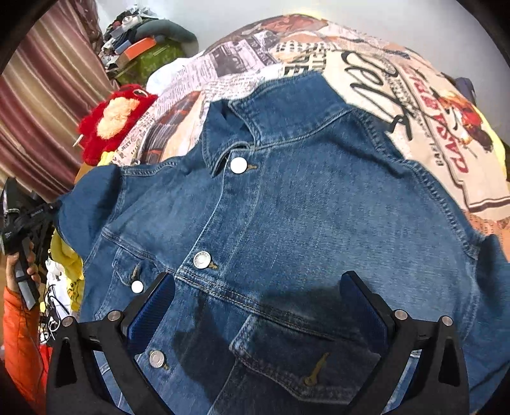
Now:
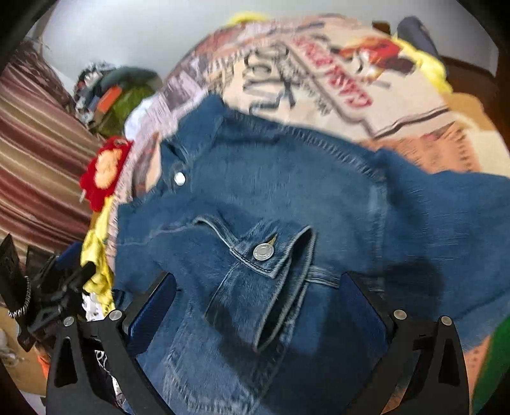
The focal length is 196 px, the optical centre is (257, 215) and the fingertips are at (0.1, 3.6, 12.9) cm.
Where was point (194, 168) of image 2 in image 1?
[272, 160]
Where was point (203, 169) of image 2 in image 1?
[288, 168]
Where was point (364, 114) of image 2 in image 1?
[464, 181]
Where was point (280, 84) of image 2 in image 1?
[396, 105]
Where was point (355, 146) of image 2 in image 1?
[462, 214]
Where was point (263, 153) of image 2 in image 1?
[383, 185]
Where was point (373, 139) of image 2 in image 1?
[468, 210]
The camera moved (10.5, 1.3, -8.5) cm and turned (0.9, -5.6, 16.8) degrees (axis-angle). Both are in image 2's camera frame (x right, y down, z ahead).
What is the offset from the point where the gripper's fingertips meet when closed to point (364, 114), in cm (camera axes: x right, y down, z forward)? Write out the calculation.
Same point in image 1: (464, 181)
Lens distortion: too large to triangulate
Depth by eye: about 19.1 cm
Right of the camera: about 13.2 cm
Down from the camera: about -12.3 cm
Offset = (right, down, depth) - fingertips = (13.2, -12.3, 19.1) - (0.1, 3.6, 12.9) = (13.1, -15.9, 6.2) cm
Would the fingertips close on that exact spot? no
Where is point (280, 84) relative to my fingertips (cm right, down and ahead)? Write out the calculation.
Same point in image 1: (396, 105)
Lens distortion: too large to triangulate
Depth by eye: about 23.8 cm
Right of the camera: about 3.3 cm
Down from the camera: about -18.9 cm
Offset = (right, down, depth) - fingertips = (3.3, -18.9, 23.8) - (0.1, 3.6, 12.9) = (3.2, -22.5, 10.9) cm
Would the fingertips close on that exact spot? no
